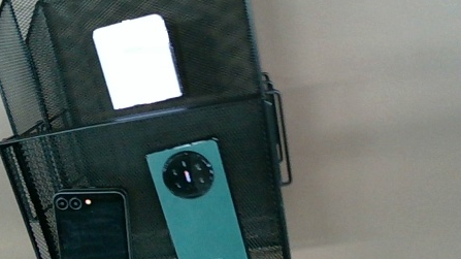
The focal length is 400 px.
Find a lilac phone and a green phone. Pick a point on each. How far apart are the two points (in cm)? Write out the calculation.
Lilac phone: pixel (136, 61), depth ≈ 40.9 cm
Green phone: pixel (200, 217), depth ≈ 37.9 cm
Offset across the image ≈ 16.7 cm
Depth offset = 40.9 - 37.9 = 3.0 cm
Total distance = √(offset across the image² + depth offset²) = √(16.7² + 3.0²) = 17.0 cm
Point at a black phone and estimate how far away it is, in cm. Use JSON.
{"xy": [89, 228], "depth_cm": 39.3}
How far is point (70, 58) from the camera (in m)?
0.487
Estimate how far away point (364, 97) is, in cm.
47.2
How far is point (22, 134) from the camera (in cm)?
38.6
